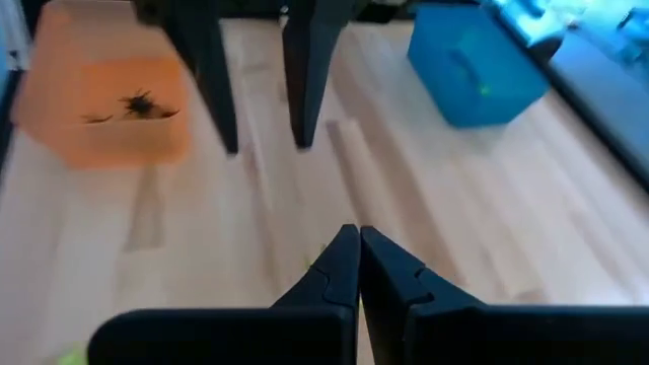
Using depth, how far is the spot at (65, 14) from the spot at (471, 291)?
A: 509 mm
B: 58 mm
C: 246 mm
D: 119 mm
A
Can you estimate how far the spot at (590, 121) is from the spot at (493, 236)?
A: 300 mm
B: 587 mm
A
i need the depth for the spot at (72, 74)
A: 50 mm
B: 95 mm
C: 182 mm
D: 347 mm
D
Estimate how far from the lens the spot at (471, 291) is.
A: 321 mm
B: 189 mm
A
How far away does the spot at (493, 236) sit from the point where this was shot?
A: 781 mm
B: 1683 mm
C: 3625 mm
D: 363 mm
D
